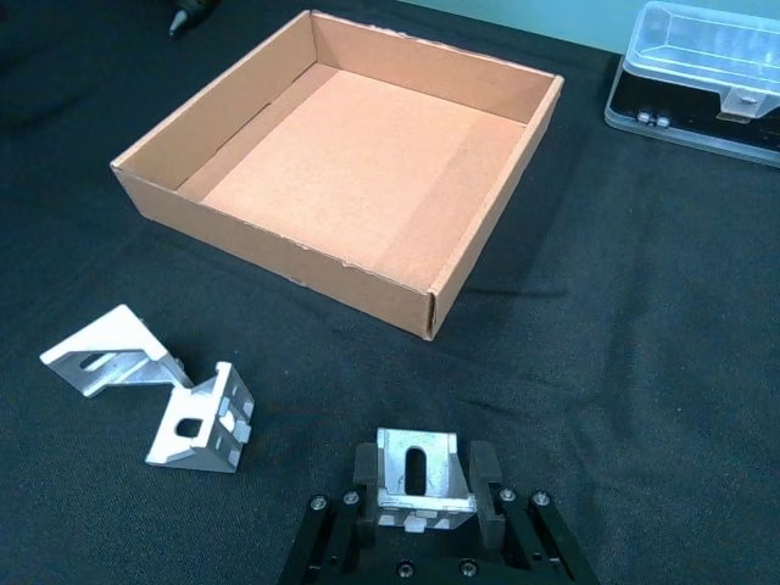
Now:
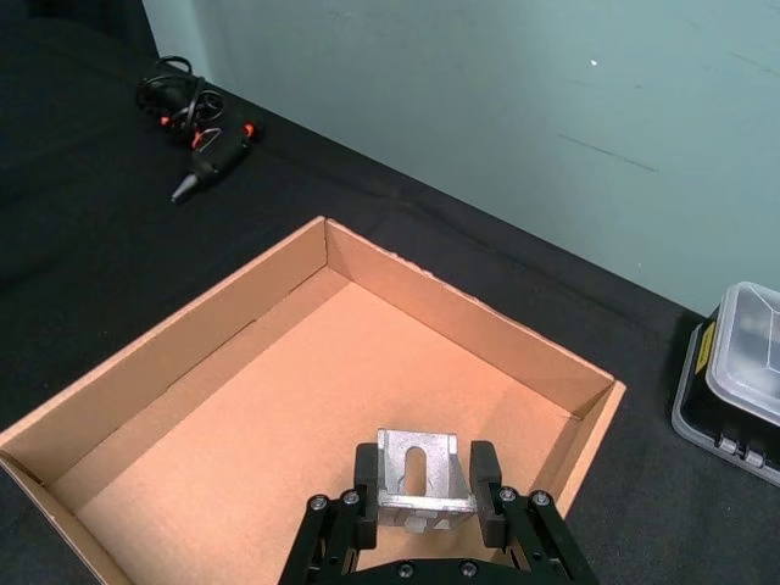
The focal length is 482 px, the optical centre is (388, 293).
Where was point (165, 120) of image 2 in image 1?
out of view
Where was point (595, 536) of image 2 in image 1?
[553, 187]
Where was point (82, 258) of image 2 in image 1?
[110, 87]
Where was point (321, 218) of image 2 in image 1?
[306, 11]
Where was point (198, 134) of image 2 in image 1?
out of view
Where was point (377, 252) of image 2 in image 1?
[358, 29]
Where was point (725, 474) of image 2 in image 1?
[644, 146]
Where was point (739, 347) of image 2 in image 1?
[647, 39]
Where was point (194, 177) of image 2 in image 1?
[184, 12]
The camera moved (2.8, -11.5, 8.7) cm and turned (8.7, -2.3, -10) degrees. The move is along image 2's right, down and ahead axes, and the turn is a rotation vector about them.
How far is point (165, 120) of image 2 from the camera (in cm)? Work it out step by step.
Same point in image 1: out of view, so can't triangulate
Depth ≈ 39.9 cm
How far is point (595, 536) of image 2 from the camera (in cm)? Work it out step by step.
Same point in image 1: (553, 187)
Lens distortion: small
Without the rotation = (553, 187) rotated by (-8.7, 2.3, 10) degrees = (581, 292)
Shift in y = 292 - 536 = -244 px
Pixels from centre = 292 - 293 = -1 px
Depth = (focal length × move down - pixels from centre × move ahead) / shift = (482 × (-11.5) - (-1) × 8.7) / (-244) = (-5543 - (-8.7)) / (-244) = -5534.3 / (-244) = 22.7 cm
